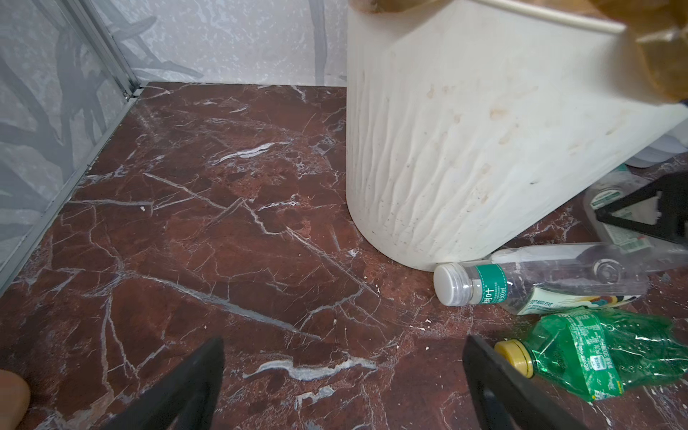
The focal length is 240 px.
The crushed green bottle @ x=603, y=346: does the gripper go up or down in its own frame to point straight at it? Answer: down
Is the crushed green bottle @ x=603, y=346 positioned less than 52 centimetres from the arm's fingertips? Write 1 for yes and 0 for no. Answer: 1
